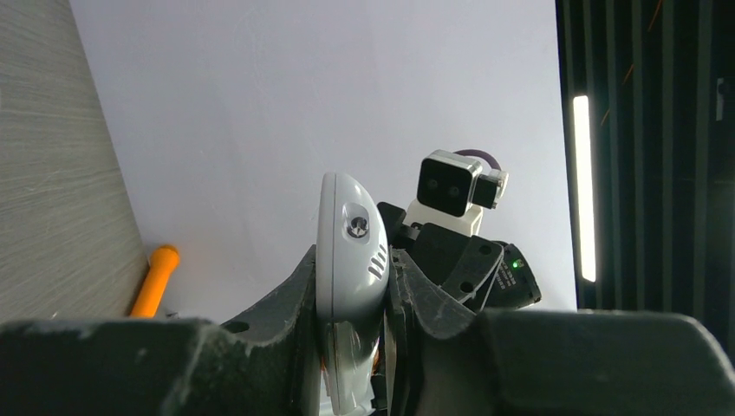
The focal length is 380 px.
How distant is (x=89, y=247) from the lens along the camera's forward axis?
1.641 feet

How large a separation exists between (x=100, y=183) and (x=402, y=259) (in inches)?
23.93

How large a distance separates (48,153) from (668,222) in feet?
8.446

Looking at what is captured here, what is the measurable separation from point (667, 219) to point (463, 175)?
7.703ft

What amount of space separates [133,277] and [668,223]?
2474mm

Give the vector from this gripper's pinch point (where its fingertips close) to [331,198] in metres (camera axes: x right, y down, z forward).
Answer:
(-0.007, -0.021, -0.043)

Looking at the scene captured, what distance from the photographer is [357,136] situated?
29.80 inches

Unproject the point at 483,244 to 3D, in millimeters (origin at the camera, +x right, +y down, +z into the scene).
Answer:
(77, 24, 251)

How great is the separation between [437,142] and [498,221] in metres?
0.237

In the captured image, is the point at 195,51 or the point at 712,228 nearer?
the point at 195,51

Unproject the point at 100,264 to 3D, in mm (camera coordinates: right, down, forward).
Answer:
(-371, 78, 517)

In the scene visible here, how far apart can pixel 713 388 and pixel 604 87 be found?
267.8 cm

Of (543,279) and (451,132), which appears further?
(543,279)

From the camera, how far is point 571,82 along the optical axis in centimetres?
238.6

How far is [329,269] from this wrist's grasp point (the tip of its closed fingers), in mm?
52

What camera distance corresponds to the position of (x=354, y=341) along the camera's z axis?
0.103m

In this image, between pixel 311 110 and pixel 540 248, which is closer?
pixel 311 110

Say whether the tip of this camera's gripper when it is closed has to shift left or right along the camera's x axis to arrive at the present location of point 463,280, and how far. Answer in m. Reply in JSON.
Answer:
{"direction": "right", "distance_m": 0.063}

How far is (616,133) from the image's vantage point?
2.155m

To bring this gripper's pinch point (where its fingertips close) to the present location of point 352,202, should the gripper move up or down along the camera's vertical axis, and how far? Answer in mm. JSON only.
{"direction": "up", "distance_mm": 20}

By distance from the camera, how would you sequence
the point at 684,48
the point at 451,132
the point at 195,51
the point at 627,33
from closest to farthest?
the point at 195,51, the point at 451,132, the point at 684,48, the point at 627,33

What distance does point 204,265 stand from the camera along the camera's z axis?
2.411 ft

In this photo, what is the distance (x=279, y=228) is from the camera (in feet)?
2.475

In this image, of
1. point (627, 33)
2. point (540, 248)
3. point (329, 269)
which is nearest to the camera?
point (329, 269)

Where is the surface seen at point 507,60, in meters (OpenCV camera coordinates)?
(0.298, -0.317, 0.794)

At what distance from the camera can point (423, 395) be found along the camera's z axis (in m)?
0.063

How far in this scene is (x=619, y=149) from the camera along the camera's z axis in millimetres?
2159
